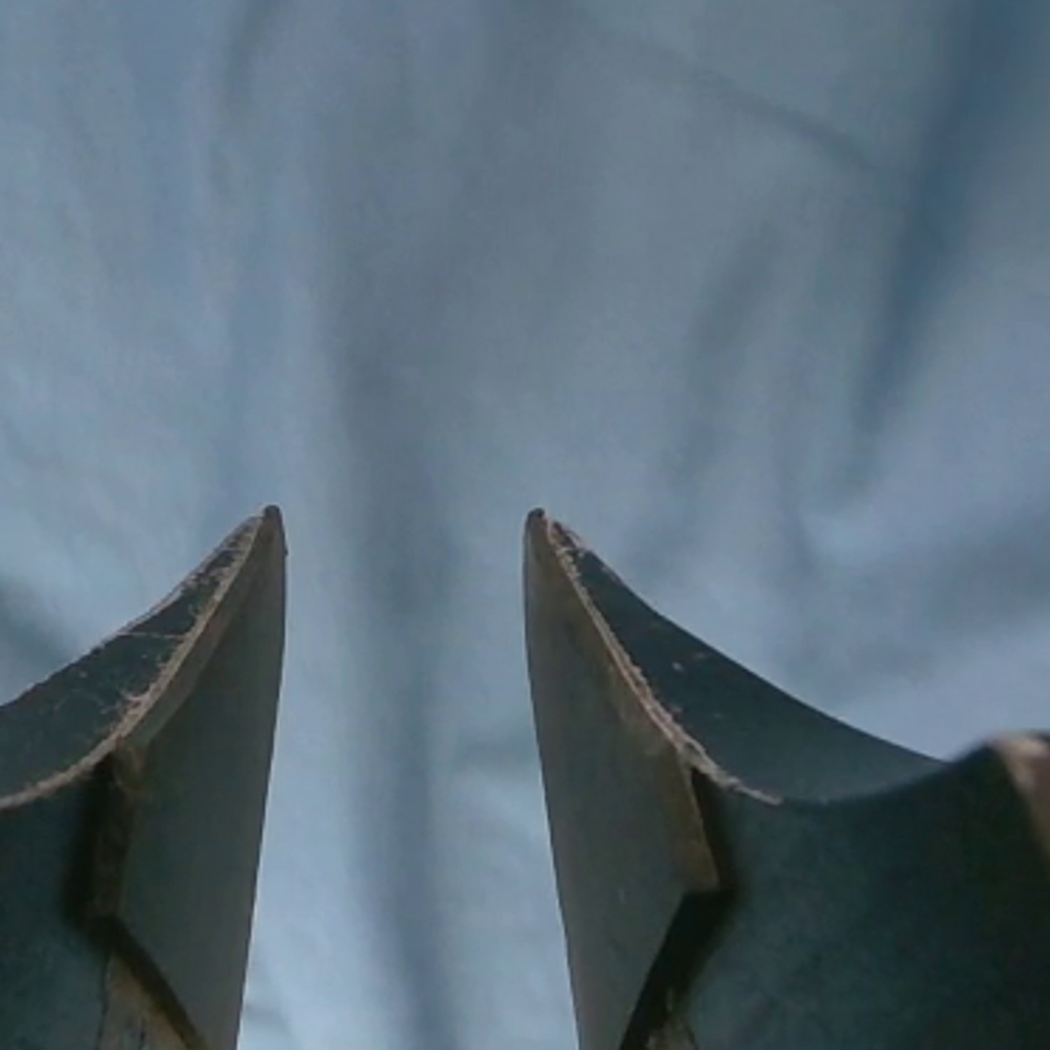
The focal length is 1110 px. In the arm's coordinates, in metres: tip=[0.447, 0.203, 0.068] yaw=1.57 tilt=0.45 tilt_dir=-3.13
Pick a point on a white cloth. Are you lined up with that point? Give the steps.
White cloth: at (749, 142)
Spot straight below the gripper: (406, 392)
Offset right in the image ≈ 0.055 m
Offset up in the image ≈ 0.044 m
Image right, in the arm's axes = (cos(yaw), sin(yaw)) = (cos(1.57), sin(1.57)) = (0.001, 1.000)
Image up, in the arm's axes = (-sin(yaw), cos(yaw)) = (-1.000, 0.001)
Move = offset right · image right + offset up · image up = 0.055 · (0.001, 1.000) + 0.044 · (-1.000, 0.001) = (-0.044, 0.055) m
Goal = tip + move = (0.447, 0.203) + (-0.044, 0.055) = (0.403, 0.258) m
Length of the move = √((-0.044)² + 0.055²) = 0.070 m
Lined up (within 0.02 m)? 0.070 ≥ 0.02, so no
